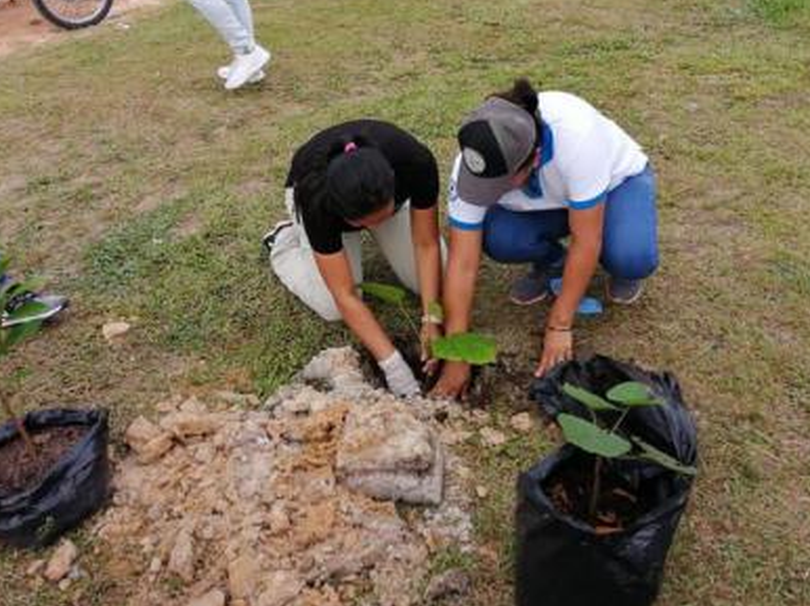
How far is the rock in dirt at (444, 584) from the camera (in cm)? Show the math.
Opposite edges: (425, 590), (469, 579)
Actual span ≈ 9.9 cm
Apparent span = √((469 - 425)² + (590 - 579)²) = 45 px
Focal length ≈ 830 px
Depth = focal length × actual span / apparent span = 830 × 9.9 / 45 = 182.6 cm
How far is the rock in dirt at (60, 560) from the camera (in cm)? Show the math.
Opposite edges: (71, 540), (49, 581)
Actual span ≈ 10.6 cm
Apparent span = √((71 - 49)² + (581 - 540)²) = 47 px
Depth = focal length × actual span / apparent span = 830 × 10.6 / 47 = 187.2 cm
